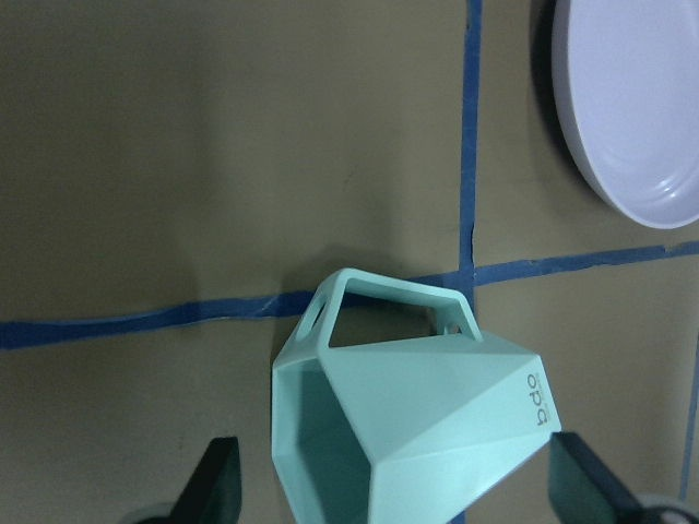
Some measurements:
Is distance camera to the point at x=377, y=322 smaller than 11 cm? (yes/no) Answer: no
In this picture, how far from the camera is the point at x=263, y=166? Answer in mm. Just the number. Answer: 210
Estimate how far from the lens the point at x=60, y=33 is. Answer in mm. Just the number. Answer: 169
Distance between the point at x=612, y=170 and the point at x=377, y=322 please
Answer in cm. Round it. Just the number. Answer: 17
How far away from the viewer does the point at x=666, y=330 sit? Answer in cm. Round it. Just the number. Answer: 38
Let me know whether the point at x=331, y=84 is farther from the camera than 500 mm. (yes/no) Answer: no
